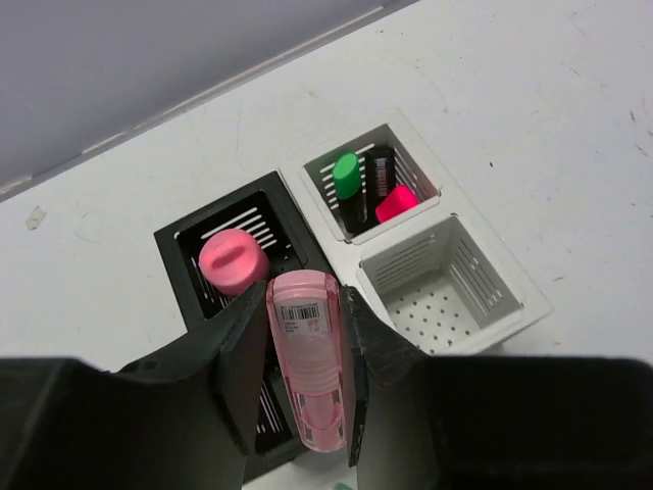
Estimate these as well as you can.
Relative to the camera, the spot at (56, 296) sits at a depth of 0.452 m.
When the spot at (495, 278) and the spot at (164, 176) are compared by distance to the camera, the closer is the spot at (495, 278).
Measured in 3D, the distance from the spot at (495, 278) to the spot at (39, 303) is 0.476 m.
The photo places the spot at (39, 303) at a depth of 0.452 m.
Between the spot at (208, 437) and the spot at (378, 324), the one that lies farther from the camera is the spot at (378, 324).
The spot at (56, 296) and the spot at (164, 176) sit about 0.185 m from each other.
